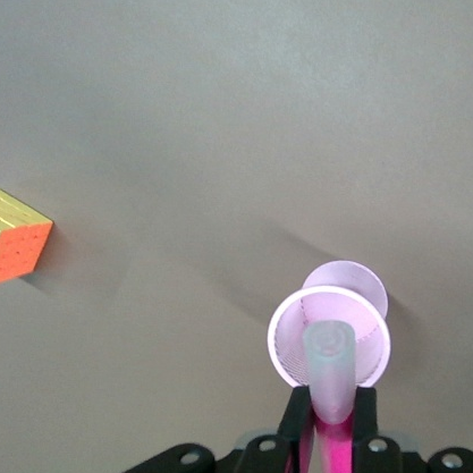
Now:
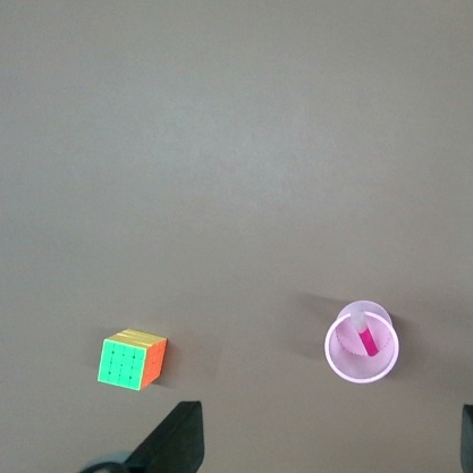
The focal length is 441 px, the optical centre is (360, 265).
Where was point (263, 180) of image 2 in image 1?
[260, 21]
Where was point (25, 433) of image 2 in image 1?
out of view
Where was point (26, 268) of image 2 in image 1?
out of view
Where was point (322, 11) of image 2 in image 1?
out of view
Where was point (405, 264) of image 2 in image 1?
[437, 231]
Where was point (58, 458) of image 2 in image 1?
out of view
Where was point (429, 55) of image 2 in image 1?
out of view
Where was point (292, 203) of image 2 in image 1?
[294, 75]
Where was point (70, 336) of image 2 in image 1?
out of view
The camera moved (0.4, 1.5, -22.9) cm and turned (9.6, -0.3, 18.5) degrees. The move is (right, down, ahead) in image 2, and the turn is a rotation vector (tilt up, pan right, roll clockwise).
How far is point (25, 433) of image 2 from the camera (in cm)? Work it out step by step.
In image 1: out of view, so can't triangulate
Depth: about 66.0 cm
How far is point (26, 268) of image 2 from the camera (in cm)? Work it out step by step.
In image 1: out of view, so can't triangulate
Depth: about 63.8 cm
